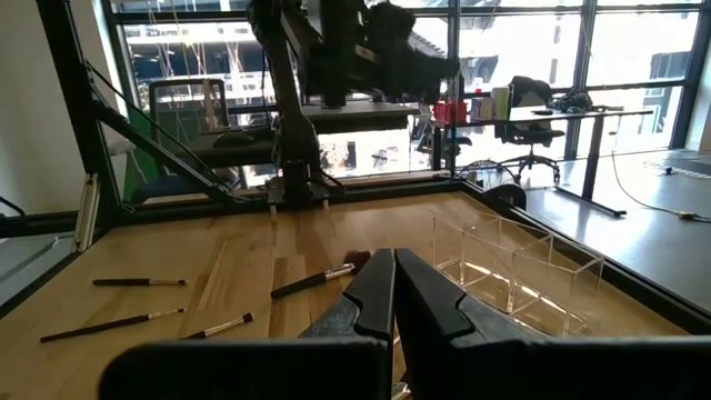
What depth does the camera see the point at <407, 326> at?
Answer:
Estimated at 86 mm.
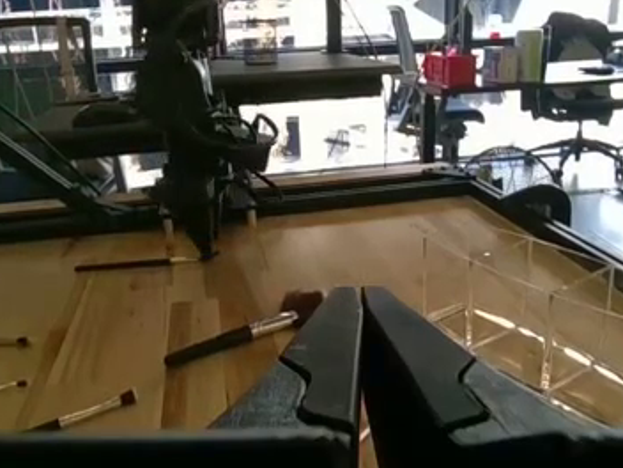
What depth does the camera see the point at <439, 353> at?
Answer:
Estimated at 77 mm.
